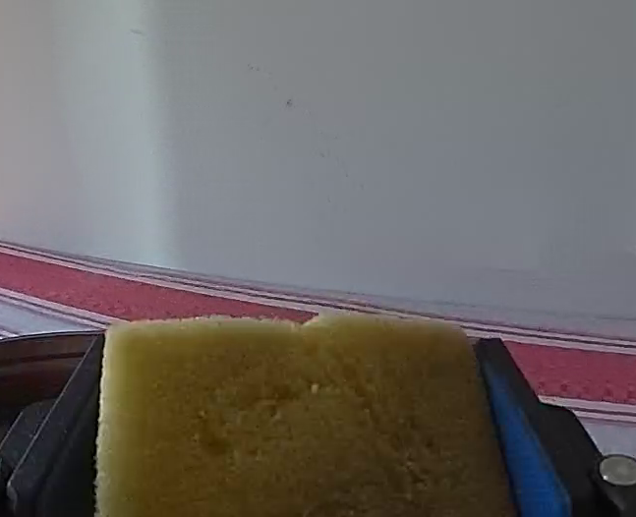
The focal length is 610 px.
depth to point (626,295) = 38.6 centimeters
camera-to-point (209,468) distance = 8.5 centimeters
measured depth of point (260,412) = 9.2 centimeters
point (357,82)/point (390,421) closer to camera = point (390,421)
point (613,476)/point (594,373) closer to camera = point (613,476)
est. distance point (260,412) to point (390,421) = 2.1 centimeters
